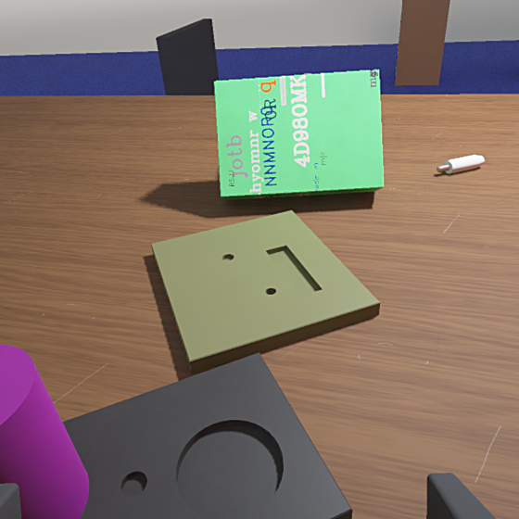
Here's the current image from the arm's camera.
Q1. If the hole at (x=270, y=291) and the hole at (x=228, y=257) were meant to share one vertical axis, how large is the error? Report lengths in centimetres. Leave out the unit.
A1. 5

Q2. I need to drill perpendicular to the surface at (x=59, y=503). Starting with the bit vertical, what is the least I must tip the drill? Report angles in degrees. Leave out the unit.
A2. 90

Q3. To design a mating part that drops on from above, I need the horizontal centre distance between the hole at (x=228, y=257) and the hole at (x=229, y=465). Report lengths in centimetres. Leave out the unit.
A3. 15

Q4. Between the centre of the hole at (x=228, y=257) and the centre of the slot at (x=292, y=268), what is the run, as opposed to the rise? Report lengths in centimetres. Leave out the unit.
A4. 5

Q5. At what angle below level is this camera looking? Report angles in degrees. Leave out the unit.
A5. 34

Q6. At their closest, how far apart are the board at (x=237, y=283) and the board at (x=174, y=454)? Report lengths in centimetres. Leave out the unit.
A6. 1

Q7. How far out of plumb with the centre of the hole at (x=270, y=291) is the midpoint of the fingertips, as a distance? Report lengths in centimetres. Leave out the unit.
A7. 16

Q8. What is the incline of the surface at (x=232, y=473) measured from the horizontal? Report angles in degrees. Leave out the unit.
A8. 0

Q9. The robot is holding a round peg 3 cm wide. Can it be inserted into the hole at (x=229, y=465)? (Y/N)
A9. Y

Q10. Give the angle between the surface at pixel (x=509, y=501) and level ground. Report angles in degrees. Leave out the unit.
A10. 0

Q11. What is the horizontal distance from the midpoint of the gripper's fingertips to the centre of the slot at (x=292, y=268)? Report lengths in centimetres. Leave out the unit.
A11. 19

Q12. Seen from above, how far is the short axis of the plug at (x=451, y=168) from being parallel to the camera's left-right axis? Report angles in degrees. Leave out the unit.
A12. 75

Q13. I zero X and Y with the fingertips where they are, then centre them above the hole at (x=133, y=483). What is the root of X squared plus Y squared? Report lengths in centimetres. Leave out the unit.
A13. 6

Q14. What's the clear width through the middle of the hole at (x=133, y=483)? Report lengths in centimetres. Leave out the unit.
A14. 1

